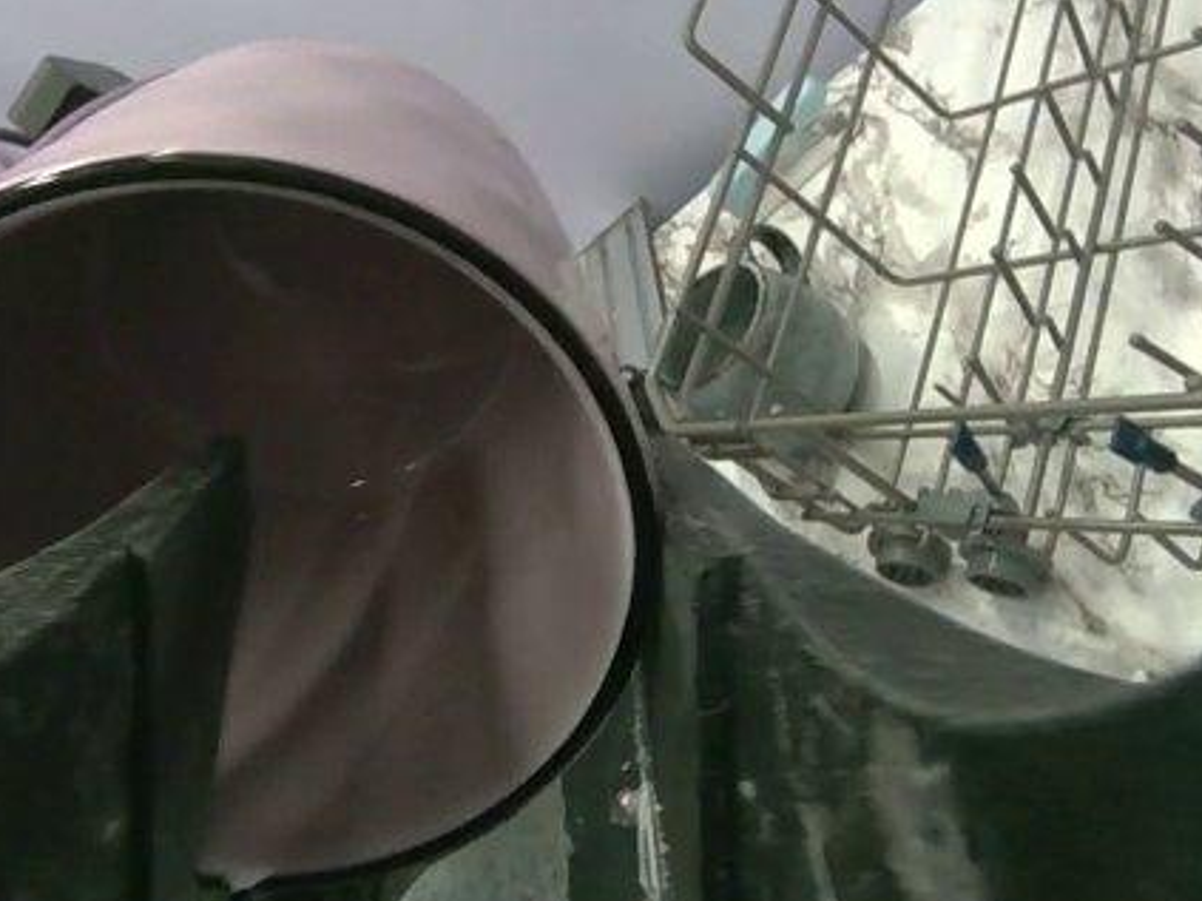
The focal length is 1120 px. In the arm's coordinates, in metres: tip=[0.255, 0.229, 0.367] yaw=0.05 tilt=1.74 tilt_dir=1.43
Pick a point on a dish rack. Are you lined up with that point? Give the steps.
Dish rack: at (978, 362)
Where the gripper would land if lowered vertically: (523, 505)
Gap right in the image ~ -0.001 m
Gap up in the image ~ 0.293 m
Image right, in the arm's axes = (cos(yaw), sin(yaw)) = (cos(0.05), sin(0.05)) = (0.999, 0.050)
Image up, in the arm's axes = (-sin(yaw), cos(yaw)) = (-0.050, 0.999)
Move = gap right * image right + gap up * image up = -0.001 * (0.999, 0.050) + 0.293 * (-0.050, 0.999) = (-0.016, 0.293) m
New position = tip + move = (0.255, 0.229) + (-0.016, 0.293) = (0.239, 0.522) m
Length of the move = sqrt((-0.016)**2 + 0.293**2) = 0.293 m
Lined up (within 0.02 m)? 0.293 >= 0.02, so no
